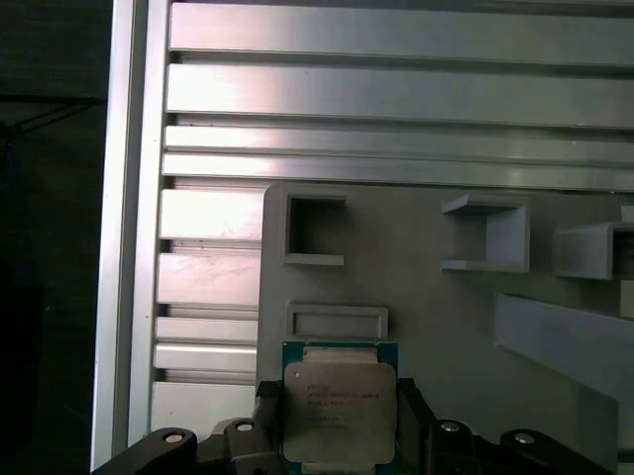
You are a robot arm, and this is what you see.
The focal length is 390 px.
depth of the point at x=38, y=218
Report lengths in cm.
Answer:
110.3 cm
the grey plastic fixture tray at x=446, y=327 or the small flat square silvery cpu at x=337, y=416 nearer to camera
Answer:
the small flat square silvery cpu
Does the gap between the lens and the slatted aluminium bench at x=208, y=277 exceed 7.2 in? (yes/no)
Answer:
yes
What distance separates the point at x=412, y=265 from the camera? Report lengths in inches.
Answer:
9.3 in
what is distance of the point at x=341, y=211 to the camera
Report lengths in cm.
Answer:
23.7 cm
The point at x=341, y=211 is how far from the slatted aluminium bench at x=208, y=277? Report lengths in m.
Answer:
0.091 m
